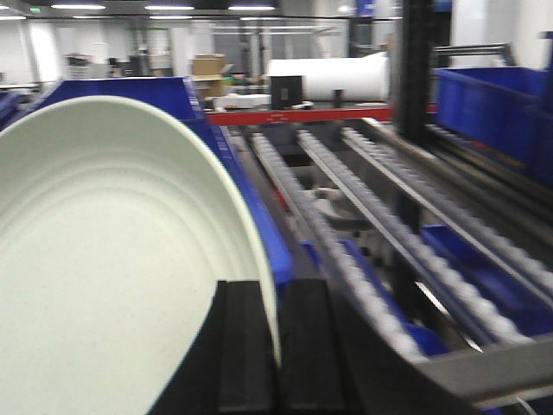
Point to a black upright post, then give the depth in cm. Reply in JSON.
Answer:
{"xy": [414, 69], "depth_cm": 114.6}

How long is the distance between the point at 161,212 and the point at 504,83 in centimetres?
142.3

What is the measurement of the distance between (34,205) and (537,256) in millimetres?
754

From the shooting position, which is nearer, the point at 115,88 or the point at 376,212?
the point at 376,212

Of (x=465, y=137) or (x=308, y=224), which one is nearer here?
(x=308, y=224)

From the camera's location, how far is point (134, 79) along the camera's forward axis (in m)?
1.295

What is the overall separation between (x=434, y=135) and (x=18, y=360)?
1.223m

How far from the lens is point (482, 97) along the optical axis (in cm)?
108.2

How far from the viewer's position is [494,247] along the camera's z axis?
2.481 ft

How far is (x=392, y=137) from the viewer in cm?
124.8

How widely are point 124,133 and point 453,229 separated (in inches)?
31.01

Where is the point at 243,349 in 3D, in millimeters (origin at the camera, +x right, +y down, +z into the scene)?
(-7, 32, 87)

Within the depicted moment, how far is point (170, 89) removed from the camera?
1.321m

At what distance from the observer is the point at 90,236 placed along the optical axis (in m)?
0.191

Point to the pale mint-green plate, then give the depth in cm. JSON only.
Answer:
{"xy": [104, 267], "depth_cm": 18.5}

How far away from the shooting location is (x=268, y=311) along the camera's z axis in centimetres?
10.1

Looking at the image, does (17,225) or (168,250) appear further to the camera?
(17,225)

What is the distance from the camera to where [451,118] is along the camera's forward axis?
4.105 ft

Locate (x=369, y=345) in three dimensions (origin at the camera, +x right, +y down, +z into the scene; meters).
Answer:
(0.018, 0.030, 0.086)
